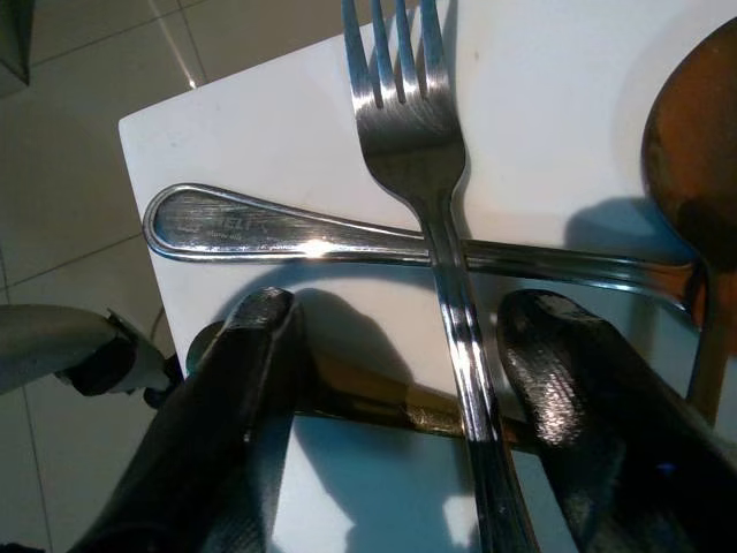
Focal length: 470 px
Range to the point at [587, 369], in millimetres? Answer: About 69 millimetres from the camera.
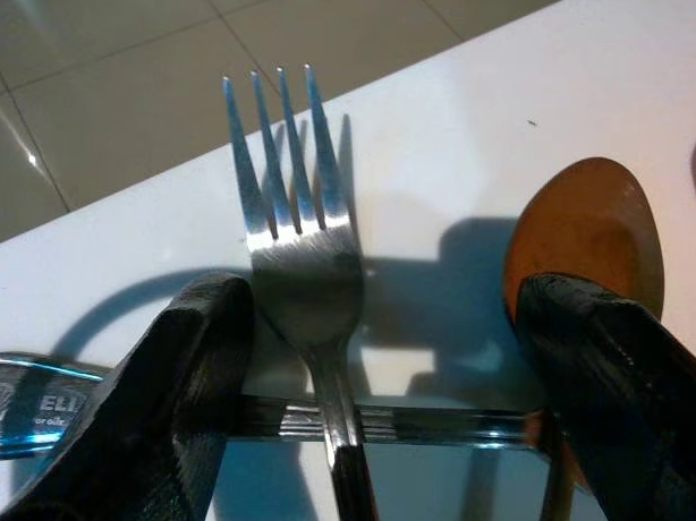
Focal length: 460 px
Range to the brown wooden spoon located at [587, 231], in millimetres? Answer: About 116 millimetres from the camera.
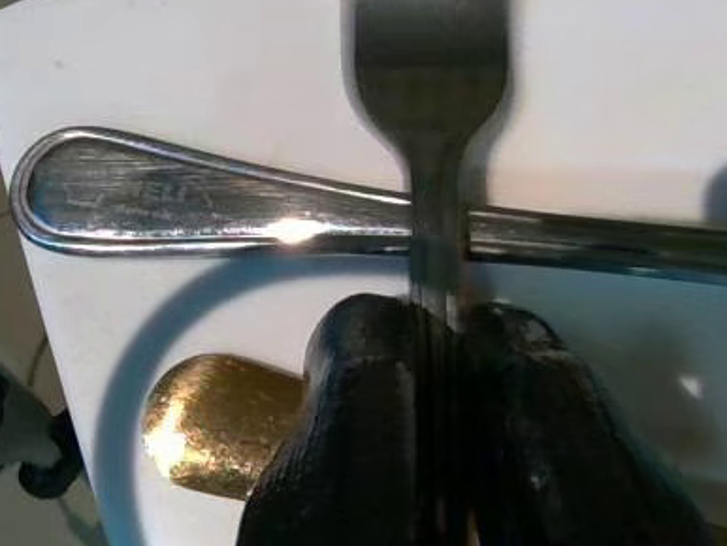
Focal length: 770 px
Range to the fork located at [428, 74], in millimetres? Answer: About 120 millimetres from the camera.
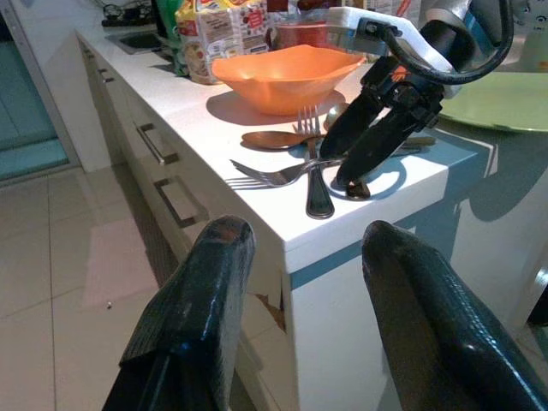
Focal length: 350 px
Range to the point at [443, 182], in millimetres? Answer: About 315 millimetres from the camera.
